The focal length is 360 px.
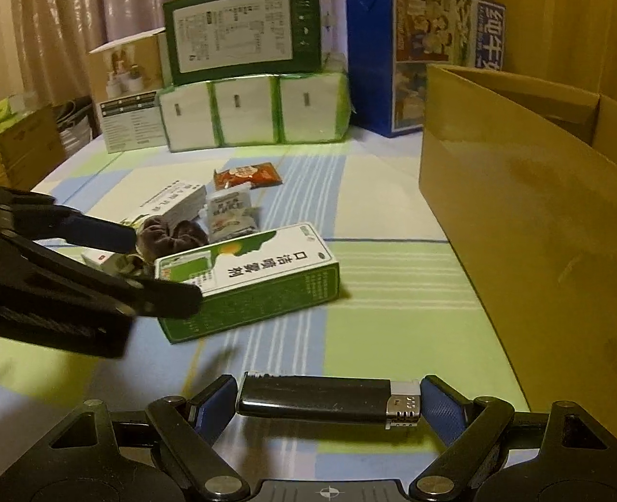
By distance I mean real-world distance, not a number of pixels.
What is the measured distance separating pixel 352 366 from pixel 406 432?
4.9cm

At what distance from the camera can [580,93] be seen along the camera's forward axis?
26.8 cm

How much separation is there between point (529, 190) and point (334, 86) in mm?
325

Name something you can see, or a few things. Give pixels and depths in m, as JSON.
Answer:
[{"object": "black lighter", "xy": [315, 397], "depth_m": 0.132}, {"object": "metal cap", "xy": [402, 403], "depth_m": 0.127}]

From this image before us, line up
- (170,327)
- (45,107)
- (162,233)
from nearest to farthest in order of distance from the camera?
(170,327), (162,233), (45,107)

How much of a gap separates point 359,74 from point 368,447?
0.465 m

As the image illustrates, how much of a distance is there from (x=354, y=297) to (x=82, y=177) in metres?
0.467

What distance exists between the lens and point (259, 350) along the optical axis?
205mm

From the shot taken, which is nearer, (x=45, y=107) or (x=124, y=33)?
(x=45, y=107)

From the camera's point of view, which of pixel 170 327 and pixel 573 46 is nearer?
pixel 170 327

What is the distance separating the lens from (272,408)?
0.427ft

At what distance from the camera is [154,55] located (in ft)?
1.419

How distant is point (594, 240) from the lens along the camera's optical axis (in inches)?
4.12

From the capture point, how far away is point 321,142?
0.461 meters

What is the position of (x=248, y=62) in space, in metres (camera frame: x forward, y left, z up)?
(0.411, 0.077, 0.240)

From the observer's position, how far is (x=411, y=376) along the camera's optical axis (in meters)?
0.182

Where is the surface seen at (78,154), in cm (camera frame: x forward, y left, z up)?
(56.1, 42.7, 19.1)

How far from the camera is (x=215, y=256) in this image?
0.232 metres
